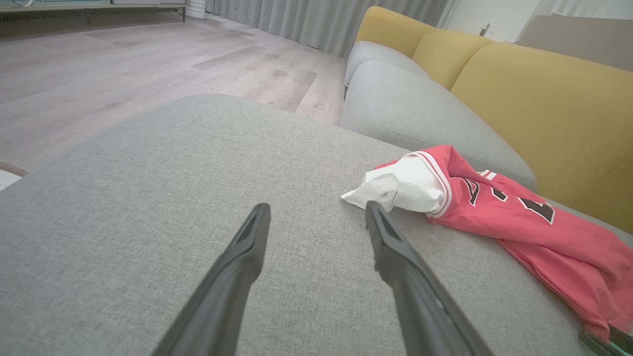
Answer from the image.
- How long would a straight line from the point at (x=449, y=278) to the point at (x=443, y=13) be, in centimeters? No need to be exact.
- 386 cm
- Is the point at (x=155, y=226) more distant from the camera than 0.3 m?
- no
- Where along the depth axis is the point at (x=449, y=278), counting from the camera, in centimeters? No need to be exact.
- 22 cm
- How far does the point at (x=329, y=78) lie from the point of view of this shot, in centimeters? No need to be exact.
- 223 cm
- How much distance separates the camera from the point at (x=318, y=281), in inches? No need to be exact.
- 7 in
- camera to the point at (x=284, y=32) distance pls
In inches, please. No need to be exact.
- 132 in
